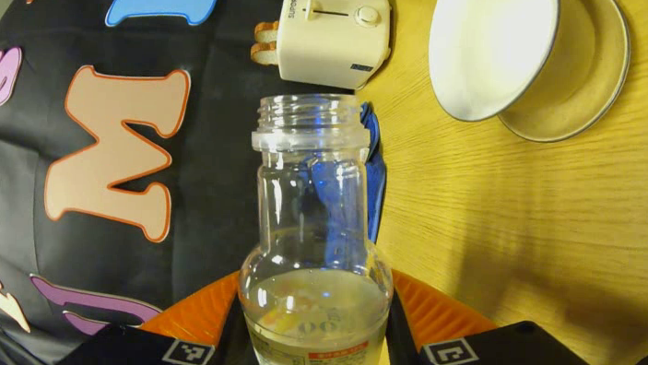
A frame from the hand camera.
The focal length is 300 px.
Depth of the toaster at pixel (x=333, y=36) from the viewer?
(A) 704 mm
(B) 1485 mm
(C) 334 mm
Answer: C
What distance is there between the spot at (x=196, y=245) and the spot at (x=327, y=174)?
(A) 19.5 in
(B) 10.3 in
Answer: A
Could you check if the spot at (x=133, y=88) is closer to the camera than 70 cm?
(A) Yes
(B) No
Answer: A
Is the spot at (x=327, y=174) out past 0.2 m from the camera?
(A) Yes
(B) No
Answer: B
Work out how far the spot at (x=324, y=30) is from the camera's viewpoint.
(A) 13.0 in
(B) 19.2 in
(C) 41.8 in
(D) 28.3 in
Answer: A
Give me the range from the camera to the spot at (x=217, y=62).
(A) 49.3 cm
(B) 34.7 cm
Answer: A
